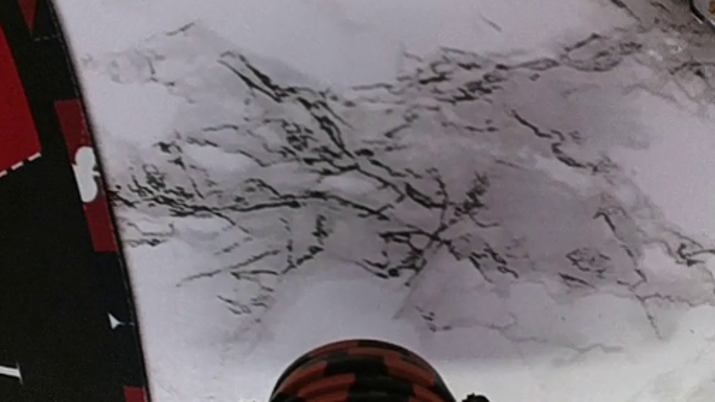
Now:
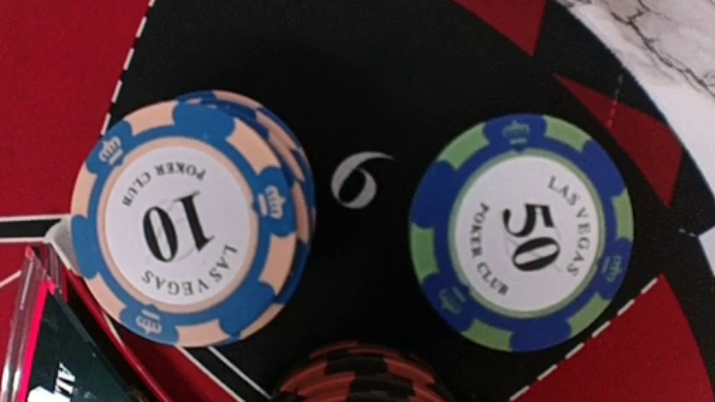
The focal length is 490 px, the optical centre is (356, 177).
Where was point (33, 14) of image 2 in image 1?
out of view
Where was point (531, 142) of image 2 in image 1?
out of view
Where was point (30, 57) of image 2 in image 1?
out of view
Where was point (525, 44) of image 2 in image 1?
out of view
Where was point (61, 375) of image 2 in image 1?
out of view
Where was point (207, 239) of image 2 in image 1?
out of view
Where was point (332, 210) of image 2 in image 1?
out of view
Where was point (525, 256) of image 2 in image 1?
out of view
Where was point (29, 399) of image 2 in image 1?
out of view
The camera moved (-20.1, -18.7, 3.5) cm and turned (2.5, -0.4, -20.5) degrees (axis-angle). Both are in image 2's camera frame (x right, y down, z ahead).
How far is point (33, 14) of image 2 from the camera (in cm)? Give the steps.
In image 1: out of view, so can't triangulate
Depth by eye ≈ 10.0 cm
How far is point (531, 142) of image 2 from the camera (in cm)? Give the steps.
In image 1: out of view, so can't triangulate
Depth by eye ≈ 7.7 cm
